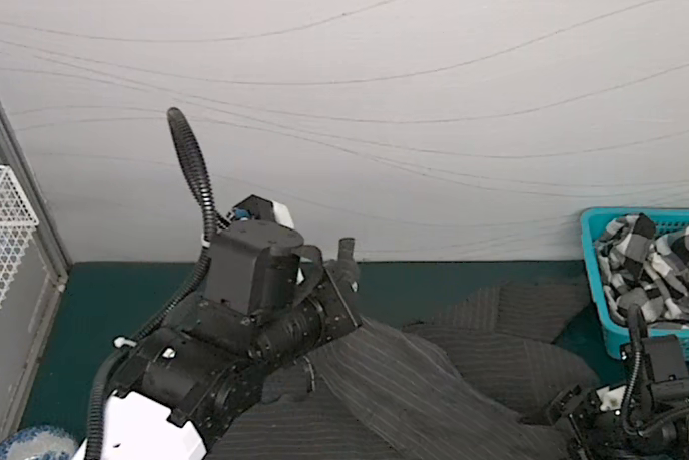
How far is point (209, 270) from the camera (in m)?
0.54
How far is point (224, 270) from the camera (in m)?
0.53
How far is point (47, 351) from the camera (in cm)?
112.8
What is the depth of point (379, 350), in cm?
78.9
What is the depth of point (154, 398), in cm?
49.7
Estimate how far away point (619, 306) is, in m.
1.11
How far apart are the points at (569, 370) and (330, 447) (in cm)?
36.9
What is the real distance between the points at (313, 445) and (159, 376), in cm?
52.6
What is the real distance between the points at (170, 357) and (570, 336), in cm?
77.1
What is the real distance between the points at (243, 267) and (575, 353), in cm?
70.6
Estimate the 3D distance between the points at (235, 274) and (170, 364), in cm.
8.1
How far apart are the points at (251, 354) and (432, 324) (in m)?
0.63
